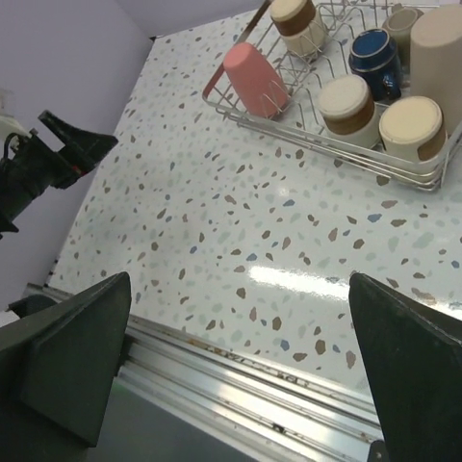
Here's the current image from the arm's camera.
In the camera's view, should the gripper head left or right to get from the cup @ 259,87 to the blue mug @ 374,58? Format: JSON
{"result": "right"}
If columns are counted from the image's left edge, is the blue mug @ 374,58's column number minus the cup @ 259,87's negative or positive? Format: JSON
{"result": "positive"}
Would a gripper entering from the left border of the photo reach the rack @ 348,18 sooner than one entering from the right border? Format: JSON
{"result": "no"}
